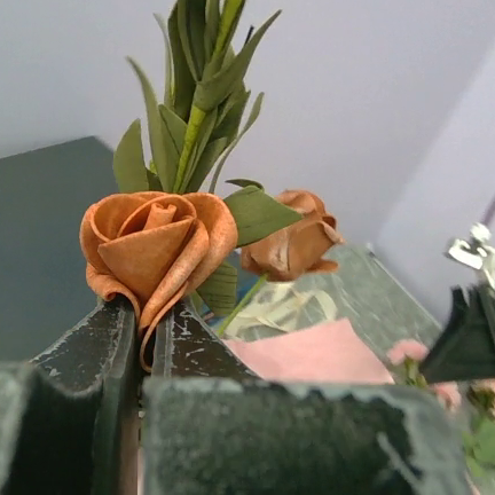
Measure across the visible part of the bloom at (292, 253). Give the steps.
Physical size: about 3.8 cm
Edges: (274, 281), (323, 207)
Size in the image = sqrt((323 - 274)^2 + (281 - 207)^2) = 89 px
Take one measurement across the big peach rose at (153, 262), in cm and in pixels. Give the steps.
Physical size: about 2.9 cm
Edges: (85, 214), (192, 290)
Size in the image = sqrt((192 - 85)^2 + (290 - 214)^2) = 131 px
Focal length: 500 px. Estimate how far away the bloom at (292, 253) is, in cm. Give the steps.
Distance = focal length * physical size / size in the image = 500 * 3.8 / 89 = 21.3 cm
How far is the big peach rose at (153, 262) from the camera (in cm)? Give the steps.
Distance = focal length * physical size / size in the image = 500 * 2.9 / 131 = 11.1 cm
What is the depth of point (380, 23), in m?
0.709
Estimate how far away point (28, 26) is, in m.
0.512
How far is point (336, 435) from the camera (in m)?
0.032
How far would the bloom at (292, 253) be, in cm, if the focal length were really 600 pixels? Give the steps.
Distance = focal length * physical size / size in the image = 600 * 3.8 / 89 = 25.6 cm
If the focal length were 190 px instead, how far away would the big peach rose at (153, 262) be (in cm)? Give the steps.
Distance = focal length * physical size / size in the image = 190 * 2.9 / 131 = 4.2 cm
